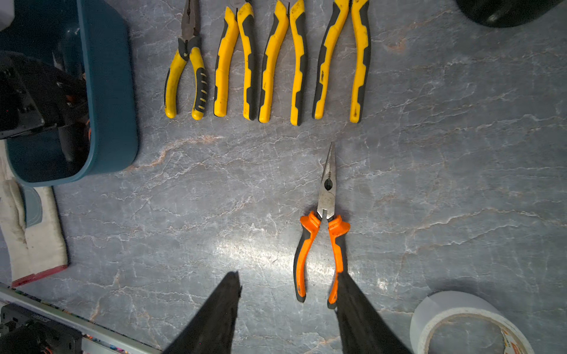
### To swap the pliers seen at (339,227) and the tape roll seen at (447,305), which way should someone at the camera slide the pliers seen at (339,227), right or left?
right

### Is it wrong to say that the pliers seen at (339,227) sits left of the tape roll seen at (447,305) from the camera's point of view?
no

